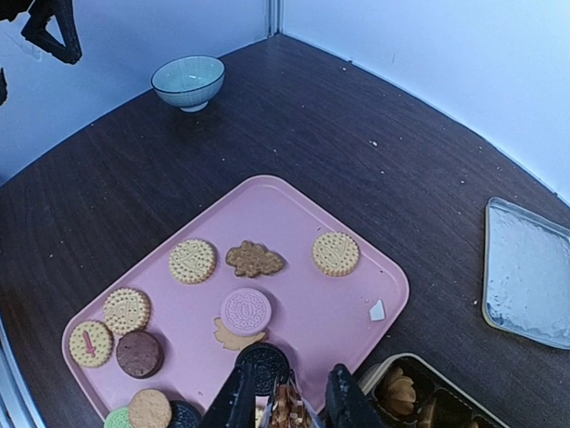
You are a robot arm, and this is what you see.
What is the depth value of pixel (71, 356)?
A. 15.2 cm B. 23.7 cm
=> B
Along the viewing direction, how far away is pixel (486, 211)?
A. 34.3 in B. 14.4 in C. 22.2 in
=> B
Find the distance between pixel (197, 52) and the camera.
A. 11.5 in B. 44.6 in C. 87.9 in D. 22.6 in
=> D
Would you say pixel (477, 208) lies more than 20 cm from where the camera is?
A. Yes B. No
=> A
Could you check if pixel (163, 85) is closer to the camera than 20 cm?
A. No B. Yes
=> A
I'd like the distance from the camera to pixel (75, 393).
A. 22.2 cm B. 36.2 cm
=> A
